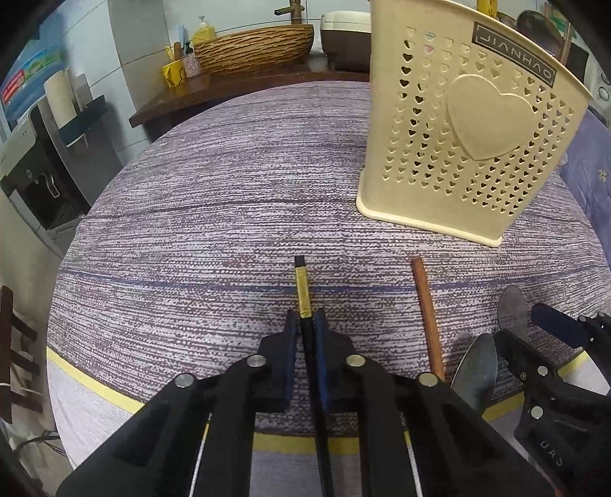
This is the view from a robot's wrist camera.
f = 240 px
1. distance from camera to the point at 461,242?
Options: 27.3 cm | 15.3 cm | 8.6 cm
15.3 cm
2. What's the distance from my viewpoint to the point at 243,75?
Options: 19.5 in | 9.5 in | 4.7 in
19.5 in
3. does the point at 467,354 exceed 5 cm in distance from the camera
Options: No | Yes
Yes
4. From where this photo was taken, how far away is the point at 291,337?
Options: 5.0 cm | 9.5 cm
9.5 cm
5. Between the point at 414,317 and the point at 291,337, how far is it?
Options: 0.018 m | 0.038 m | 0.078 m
0.078 m
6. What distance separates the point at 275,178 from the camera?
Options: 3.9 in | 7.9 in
7.9 in
